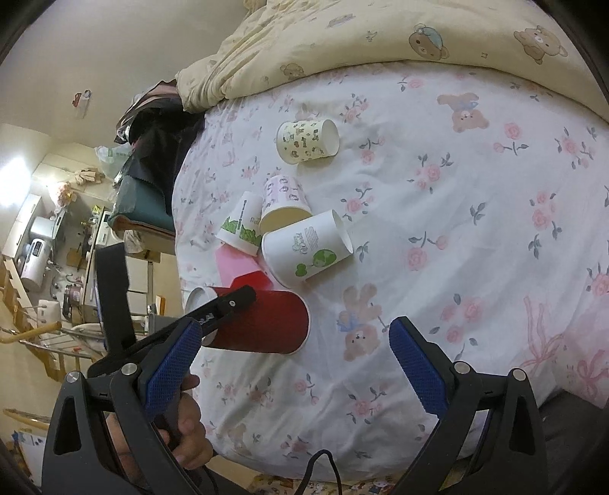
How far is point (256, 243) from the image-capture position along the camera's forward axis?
1.106 feet

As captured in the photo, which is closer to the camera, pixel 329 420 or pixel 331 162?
pixel 329 420

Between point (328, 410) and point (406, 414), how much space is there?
87mm

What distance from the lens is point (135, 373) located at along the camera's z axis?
63 mm

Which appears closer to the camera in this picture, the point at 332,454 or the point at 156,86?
the point at 332,454

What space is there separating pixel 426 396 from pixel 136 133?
137.2 centimetres

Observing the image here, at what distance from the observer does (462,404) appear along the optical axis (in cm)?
4.6

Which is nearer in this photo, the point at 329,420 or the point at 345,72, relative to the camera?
the point at 329,420

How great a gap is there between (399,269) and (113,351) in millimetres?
245

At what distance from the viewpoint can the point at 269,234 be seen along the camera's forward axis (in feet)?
0.84

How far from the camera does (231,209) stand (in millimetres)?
449

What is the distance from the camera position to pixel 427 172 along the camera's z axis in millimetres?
203

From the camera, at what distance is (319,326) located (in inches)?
10.16

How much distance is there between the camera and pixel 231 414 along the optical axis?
30.1 centimetres

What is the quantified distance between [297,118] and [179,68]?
1.35 metres

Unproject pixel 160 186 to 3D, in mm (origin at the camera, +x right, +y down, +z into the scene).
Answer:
(-441, -221, 658)

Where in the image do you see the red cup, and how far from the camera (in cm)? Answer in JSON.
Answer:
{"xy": [267, 324], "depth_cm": 23.4}

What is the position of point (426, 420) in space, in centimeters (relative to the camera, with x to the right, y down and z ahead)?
(11.3, 14.3, 13.9)
